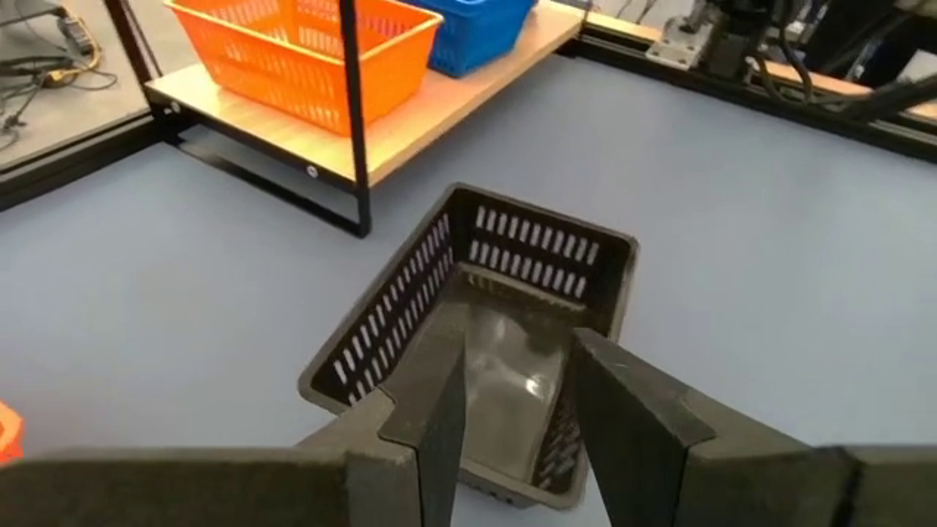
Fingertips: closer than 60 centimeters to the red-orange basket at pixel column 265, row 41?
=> yes
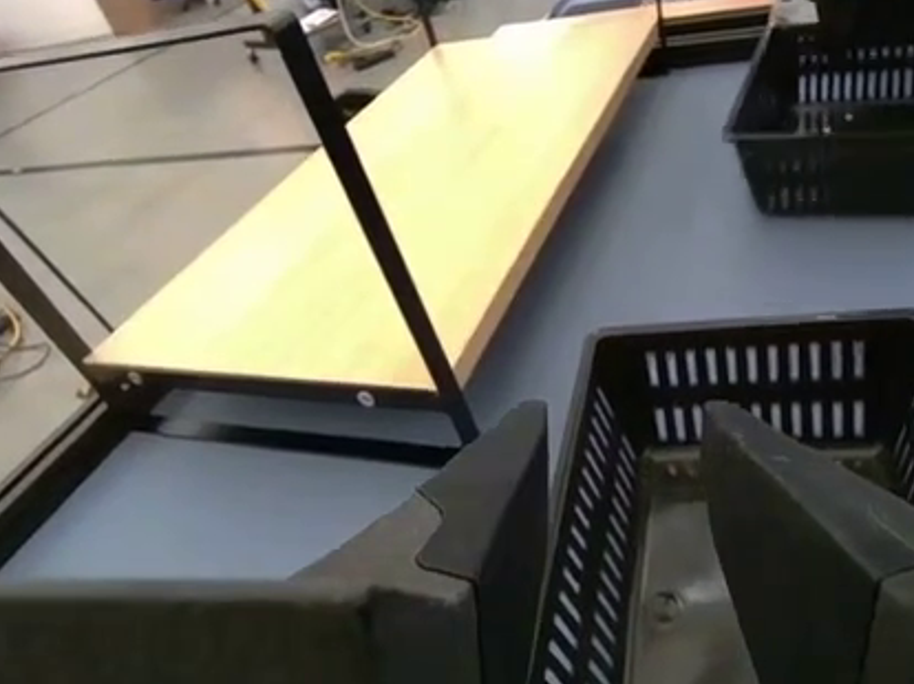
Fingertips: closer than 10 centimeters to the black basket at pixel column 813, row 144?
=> no
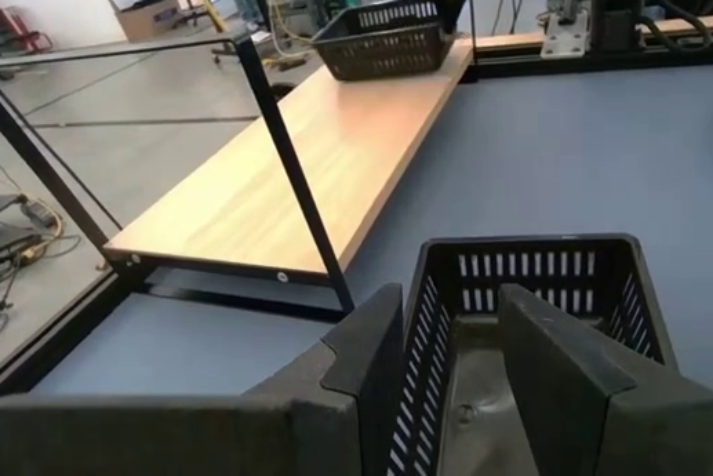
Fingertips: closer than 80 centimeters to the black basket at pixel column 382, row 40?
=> yes
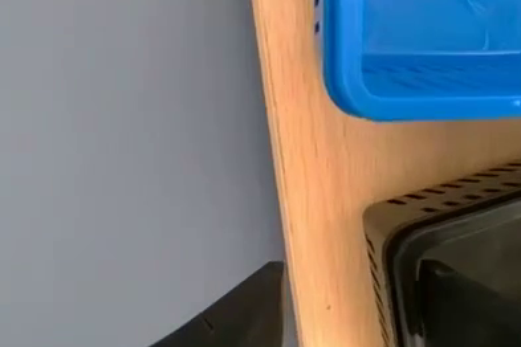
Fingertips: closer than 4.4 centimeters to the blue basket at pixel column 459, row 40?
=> no
